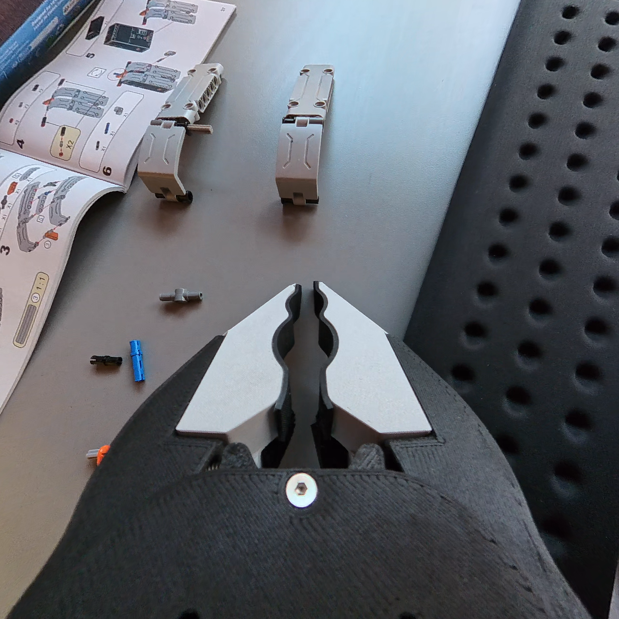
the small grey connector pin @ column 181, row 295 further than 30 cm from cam No
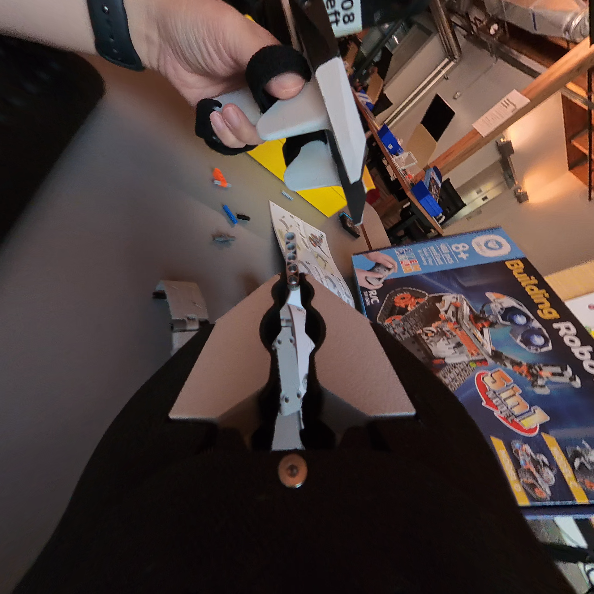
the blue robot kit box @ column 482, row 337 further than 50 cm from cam No
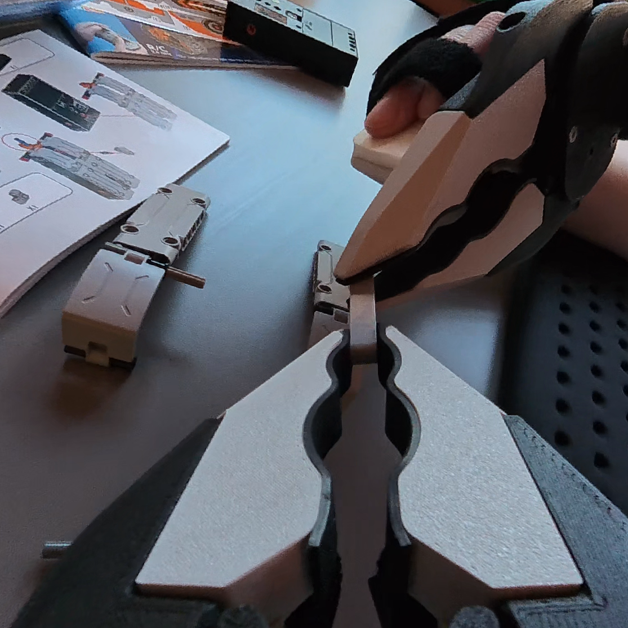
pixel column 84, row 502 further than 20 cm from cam No
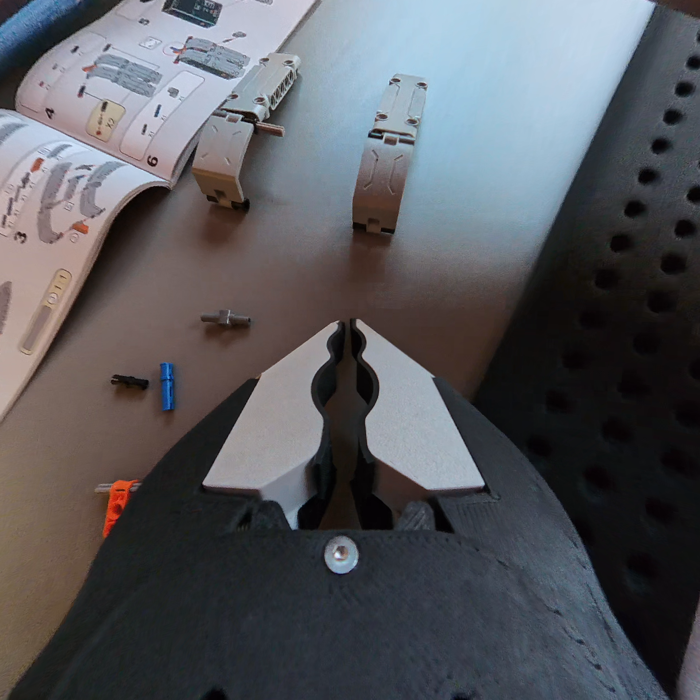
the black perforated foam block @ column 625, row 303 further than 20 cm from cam No
